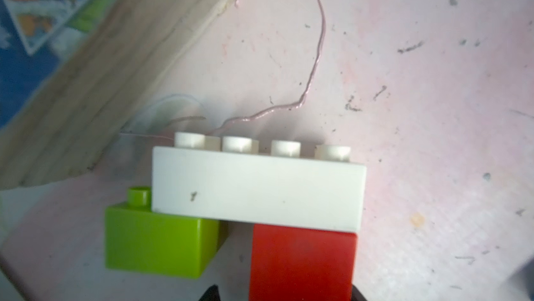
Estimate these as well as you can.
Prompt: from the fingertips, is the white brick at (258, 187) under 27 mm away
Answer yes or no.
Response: No

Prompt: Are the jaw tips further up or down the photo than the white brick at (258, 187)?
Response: Down

